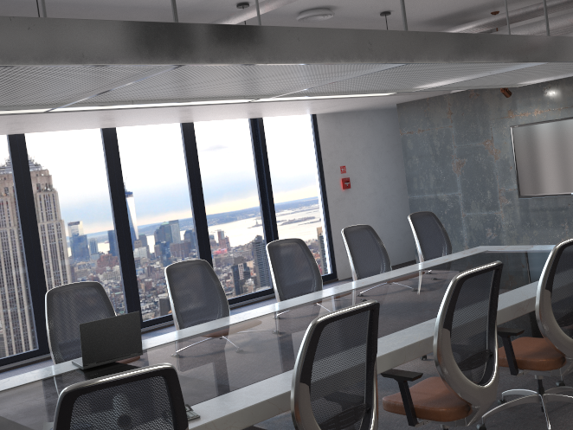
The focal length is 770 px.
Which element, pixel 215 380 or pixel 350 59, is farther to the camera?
pixel 350 59

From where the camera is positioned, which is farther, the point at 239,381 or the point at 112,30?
the point at 239,381

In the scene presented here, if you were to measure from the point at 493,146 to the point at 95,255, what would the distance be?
5.37m

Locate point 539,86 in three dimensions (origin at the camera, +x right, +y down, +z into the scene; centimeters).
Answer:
(321, -163, 965)

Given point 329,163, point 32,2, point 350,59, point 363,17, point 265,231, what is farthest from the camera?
point 329,163

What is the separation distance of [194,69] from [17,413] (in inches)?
74.8

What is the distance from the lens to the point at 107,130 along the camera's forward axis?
9.39m

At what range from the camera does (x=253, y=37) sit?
378cm

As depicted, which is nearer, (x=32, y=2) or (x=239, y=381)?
(x=239, y=381)

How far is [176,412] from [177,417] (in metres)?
0.02

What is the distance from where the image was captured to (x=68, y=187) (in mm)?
9055

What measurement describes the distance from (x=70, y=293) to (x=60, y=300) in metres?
0.09

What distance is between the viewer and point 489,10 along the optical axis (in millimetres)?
9145

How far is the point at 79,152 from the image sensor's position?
9154mm

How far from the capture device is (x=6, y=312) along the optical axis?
8532mm

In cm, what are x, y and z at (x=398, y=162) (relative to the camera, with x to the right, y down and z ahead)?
(187, -88, 1272)

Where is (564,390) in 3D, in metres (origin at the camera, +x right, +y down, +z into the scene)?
(1.79, 1.13, 4.92)

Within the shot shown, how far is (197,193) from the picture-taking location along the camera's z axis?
10.2 metres

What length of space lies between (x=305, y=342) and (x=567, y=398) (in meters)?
2.34

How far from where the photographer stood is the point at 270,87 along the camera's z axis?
509 centimetres

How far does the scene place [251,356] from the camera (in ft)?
14.2

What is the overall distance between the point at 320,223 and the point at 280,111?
2249 millimetres

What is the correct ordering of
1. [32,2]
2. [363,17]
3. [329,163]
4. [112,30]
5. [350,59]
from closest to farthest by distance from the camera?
[112,30] → [350,59] → [32,2] → [363,17] → [329,163]
